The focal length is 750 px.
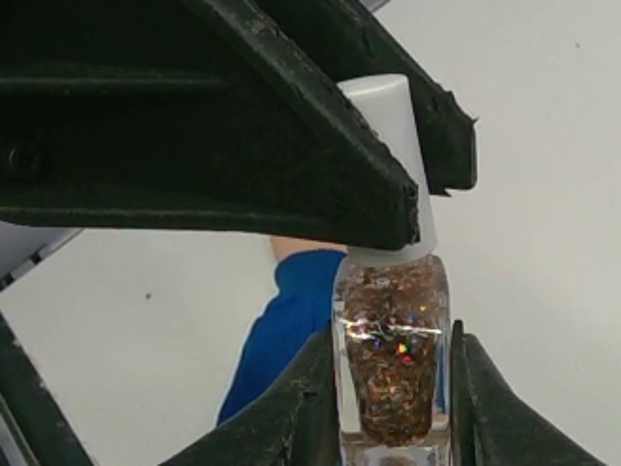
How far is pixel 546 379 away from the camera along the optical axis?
432 millimetres

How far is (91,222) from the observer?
13.7 cm

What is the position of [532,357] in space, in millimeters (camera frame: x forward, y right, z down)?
(446, 138, 77)

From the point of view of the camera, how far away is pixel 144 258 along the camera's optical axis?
644 millimetres

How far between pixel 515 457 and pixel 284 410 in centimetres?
3.5

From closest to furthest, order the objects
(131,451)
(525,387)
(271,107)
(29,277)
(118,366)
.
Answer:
(271,107)
(525,387)
(131,451)
(118,366)
(29,277)

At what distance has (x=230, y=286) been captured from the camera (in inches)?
23.06

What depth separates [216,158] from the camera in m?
0.125

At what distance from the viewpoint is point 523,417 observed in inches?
3.80

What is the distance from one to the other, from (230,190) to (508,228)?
1.381ft

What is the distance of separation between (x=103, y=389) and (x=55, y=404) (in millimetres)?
43

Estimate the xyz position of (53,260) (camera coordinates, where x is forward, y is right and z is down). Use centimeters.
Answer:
(69.0, -22.1, 2.5)

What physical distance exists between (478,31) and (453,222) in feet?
0.766

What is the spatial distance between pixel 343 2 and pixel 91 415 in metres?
0.484

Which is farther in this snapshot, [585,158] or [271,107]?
[585,158]

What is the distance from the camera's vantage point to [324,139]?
4.54 inches

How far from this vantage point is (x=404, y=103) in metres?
0.120

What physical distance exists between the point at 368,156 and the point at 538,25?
0.604 m

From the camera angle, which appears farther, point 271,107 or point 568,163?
point 568,163

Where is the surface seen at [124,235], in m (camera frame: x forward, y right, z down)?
(0.676, -0.158, 0.003)

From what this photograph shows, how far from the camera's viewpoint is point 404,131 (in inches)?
4.69

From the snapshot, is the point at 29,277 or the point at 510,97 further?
the point at 29,277

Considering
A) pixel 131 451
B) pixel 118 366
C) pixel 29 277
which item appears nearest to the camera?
pixel 131 451
